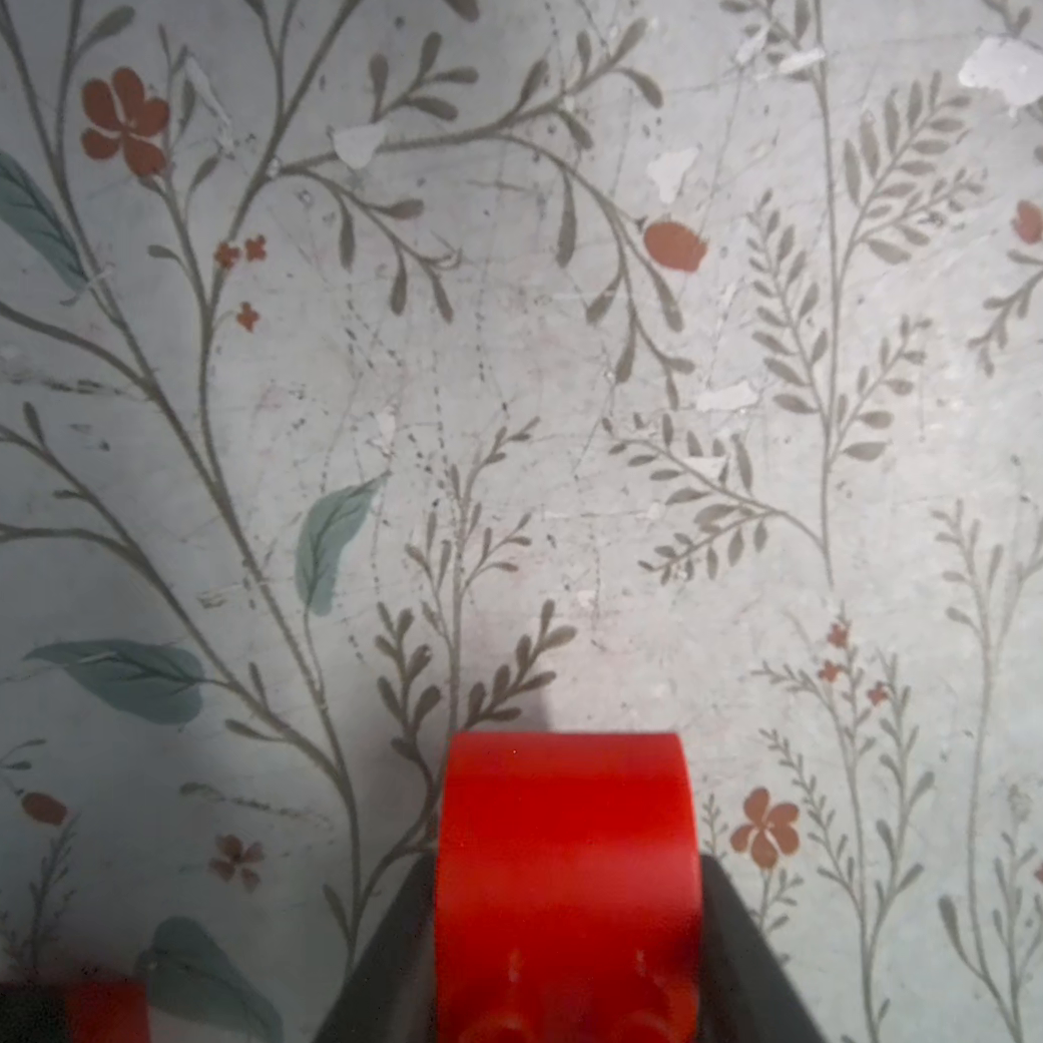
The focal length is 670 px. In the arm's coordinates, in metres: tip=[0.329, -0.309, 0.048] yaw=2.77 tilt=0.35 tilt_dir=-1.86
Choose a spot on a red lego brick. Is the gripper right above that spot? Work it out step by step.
Red lego brick: at (565, 876)
Where the gripper would land: (561, 886)
Offset right in the picture ≈ 0.001 m
Offset up in the picture ≈ 0.012 m
Picture right, in the arm's axes = (cos(yaw), sin(yaw)) = (cos(2.77), sin(2.77)) = (-0.932, 0.363)
Picture up, in the arm's axes = (-sin(yaw), cos(yaw)) = (-0.363, -0.932)
Move = offset right · picture right + offset up · picture up = 0.001 · (-0.932, 0.363) + 0.012 · (-0.363, -0.932) = (-0.005, -0.011) m
New position = tip + move = (0.329, -0.309) + (-0.005, -0.011) = (0.324, -0.320) m
Length of the move = √((-0.005)² + (-0.011)²) = 0.012 m
Lined up (within 0.02 m)? 0.012 < 0.02, so yes
